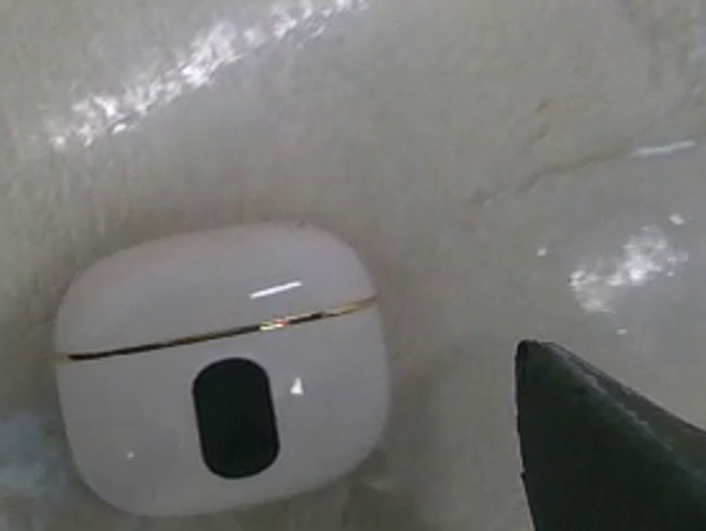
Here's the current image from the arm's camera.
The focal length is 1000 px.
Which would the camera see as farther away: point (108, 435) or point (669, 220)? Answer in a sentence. Of point (108, 435) and point (669, 220), the one farther from the camera is point (669, 220).
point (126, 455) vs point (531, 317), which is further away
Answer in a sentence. Between point (126, 455) and point (531, 317), the greater distance from the camera belongs to point (531, 317).
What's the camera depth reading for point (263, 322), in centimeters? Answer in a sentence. Seen from the camera, point (263, 322) lies at a depth of 15 cm.
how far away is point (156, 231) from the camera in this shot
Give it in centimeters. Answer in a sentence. In this image, the depth of point (156, 231) is roughly 17 cm.
